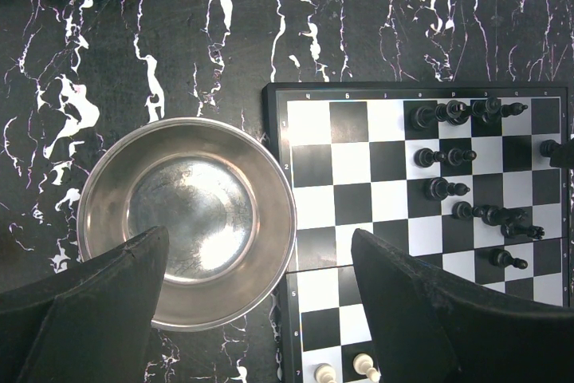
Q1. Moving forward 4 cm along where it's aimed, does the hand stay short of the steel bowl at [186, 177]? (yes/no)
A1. Yes.

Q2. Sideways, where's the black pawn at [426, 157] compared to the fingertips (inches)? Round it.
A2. Right by 5 in.

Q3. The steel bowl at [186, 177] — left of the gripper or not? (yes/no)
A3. Yes.

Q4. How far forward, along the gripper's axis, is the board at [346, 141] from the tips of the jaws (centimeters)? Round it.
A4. 12 cm.

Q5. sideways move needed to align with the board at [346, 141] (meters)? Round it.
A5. Right by 0.07 m.

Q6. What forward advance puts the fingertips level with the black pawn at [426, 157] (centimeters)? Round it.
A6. 12 cm.

